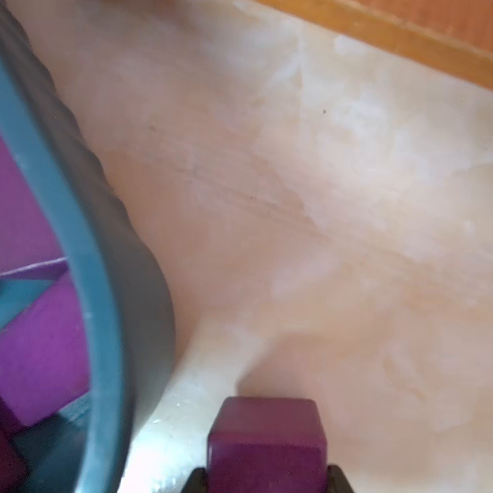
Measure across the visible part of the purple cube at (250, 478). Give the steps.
Physical size: about 2.9 cm
Edges: (207, 478), (326, 480)
Apparent size = sqrt((326 - 207)^2 + (480 - 478)^2) = 119 px
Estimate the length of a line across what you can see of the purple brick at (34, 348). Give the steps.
Physical size: about 2.9 cm
Edges: (15, 318), (68, 403)
Apparent size = sqrt((68 - 15)^2 + (403 - 318)^2) = 100 px
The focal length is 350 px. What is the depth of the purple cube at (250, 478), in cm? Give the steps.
Depth = focal length * physical size / apparent size = 350 * 2.9 / 119 = 8.5 cm
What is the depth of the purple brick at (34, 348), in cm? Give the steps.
Depth = focal length * physical size / apparent size = 350 * 2.9 / 100 = 10.2 cm
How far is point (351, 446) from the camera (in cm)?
11.6
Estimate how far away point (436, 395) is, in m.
0.12
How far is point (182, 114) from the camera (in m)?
0.12
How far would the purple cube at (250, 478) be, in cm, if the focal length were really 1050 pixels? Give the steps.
Depth = focal length * physical size / apparent size = 1050 * 2.9 / 119 = 25.6 cm
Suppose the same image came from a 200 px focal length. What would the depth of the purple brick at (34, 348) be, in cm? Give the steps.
Depth = focal length * physical size / apparent size = 200 * 2.9 / 100 = 5.8 cm
